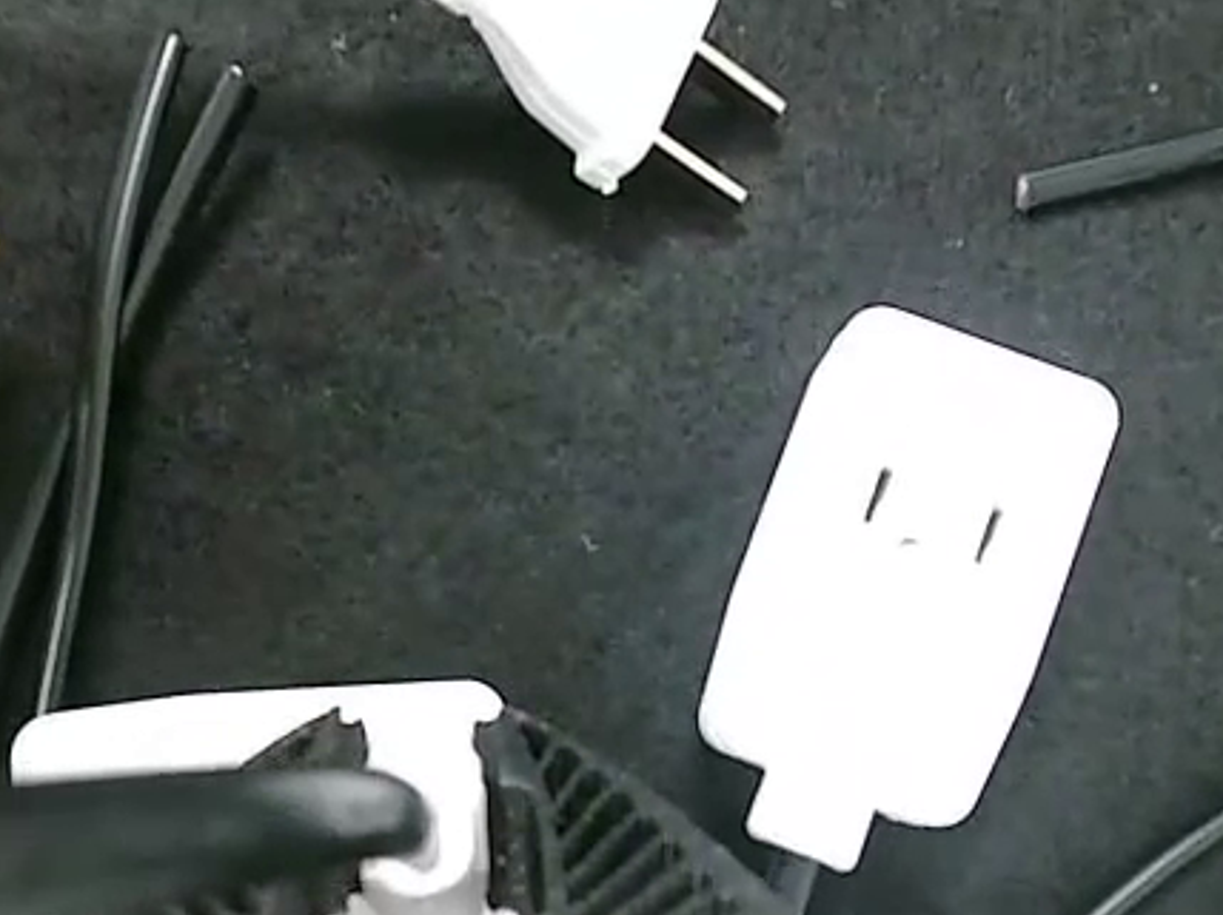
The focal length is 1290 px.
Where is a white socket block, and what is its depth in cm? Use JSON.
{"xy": [141, 745], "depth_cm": 12.9}
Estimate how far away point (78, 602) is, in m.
0.143
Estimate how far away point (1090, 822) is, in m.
0.146
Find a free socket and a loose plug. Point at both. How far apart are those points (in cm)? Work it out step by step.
Free socket: at (910, 588), depth ~ 13.0 cm
Loose plug: at (568, 29), depth ~ 14.2 cm
Offset across the image ~ 7.0 cm
Depth offset = 14.2 - 13.0 = 1.2 cm
Distance = sqrt(offset across the image**2 + depth offset**2) = sqrt(7.0**2 + 1.2**2) = 7.1 cm
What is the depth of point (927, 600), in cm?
12.9
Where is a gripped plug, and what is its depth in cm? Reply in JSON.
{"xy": [429, 876], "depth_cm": 12.0}
